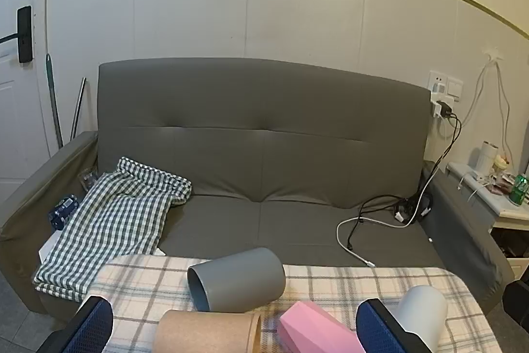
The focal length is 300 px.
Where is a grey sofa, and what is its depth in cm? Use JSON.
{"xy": [259, 155], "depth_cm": 93.1}
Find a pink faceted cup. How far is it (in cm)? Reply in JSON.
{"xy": [320, 346], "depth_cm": 25.6}
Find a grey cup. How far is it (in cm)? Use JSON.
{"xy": [237, 280], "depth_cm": 31.9}
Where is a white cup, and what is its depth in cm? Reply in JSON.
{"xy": [423, 315], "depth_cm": 26.3}
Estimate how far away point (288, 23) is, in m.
0.819
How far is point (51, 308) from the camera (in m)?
0.672
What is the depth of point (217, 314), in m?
0.258
